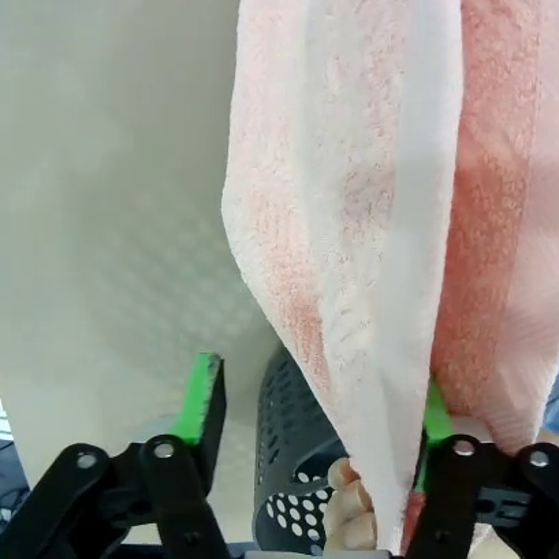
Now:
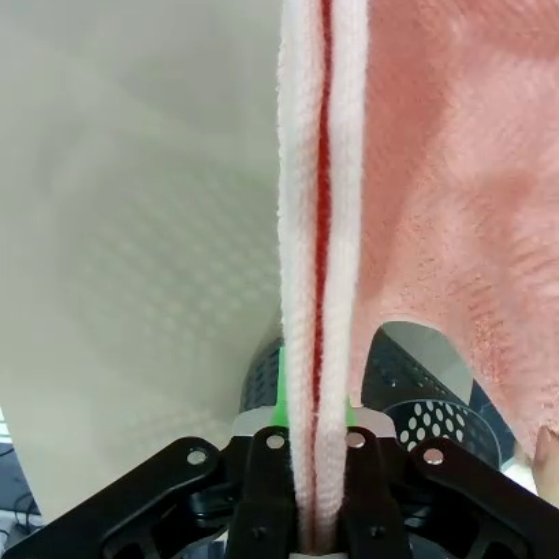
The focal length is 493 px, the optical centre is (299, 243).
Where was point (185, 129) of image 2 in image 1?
[212, 122]
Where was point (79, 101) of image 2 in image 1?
[104, 89]
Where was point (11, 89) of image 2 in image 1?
[32, 72]
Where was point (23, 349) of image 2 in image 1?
[30, 343]
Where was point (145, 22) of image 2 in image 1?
[176, 11]
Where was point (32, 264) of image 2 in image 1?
[44, 255]
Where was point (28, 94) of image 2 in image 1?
[49, 79]
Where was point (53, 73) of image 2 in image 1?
[78, 58]
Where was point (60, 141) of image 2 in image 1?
[81, 129]
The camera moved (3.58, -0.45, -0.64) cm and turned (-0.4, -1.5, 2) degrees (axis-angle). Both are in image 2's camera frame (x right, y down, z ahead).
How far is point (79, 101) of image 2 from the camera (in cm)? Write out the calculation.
Same point in image 1: (104, 89)
Lens distortion: too large to triangulate
Depth by eye ≈ 42.9 cm
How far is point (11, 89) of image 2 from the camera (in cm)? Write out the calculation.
Same point in image 1: (32, 72)
Lens distortion: too large to triangulate
Depth by eye ≈ 41.3 cm
